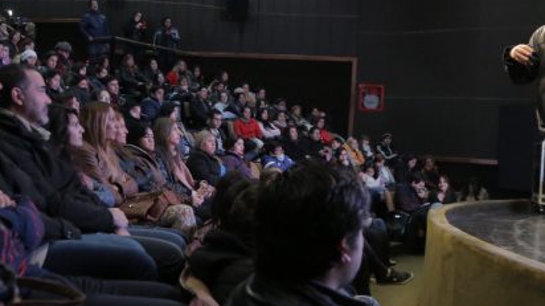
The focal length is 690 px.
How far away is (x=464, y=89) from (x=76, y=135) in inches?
350

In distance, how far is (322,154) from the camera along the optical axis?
29.3 ft

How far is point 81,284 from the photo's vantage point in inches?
70.9

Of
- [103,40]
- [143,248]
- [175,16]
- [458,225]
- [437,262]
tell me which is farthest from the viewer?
[175,16]

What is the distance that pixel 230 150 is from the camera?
725 centimetres

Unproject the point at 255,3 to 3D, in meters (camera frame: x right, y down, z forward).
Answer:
(-0.30, -2.66, 12.31)

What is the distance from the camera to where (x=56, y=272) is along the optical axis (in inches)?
81.4

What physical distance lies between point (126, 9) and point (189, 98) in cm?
427

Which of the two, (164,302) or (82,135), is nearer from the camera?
(164,302)

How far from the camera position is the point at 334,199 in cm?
115

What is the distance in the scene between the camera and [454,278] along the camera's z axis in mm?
2777

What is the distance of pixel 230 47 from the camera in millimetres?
12277

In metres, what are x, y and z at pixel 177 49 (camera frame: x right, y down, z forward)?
(-1.66, -1.81, 12.01)

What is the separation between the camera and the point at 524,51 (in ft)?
9.40

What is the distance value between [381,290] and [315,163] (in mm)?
3520

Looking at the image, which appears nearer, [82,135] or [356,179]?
[356,179]

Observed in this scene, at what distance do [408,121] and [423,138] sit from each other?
1.30ft

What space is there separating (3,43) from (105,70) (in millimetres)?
1611

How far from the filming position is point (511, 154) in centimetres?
1013

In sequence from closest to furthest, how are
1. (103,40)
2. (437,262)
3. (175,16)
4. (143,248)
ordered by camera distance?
(143,248) < (437,262) < (103,40) < (175,16)

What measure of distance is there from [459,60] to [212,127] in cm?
492

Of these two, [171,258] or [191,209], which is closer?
[171,258]

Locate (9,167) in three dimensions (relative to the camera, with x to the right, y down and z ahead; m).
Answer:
(-0.84, 0.05, 2.16)
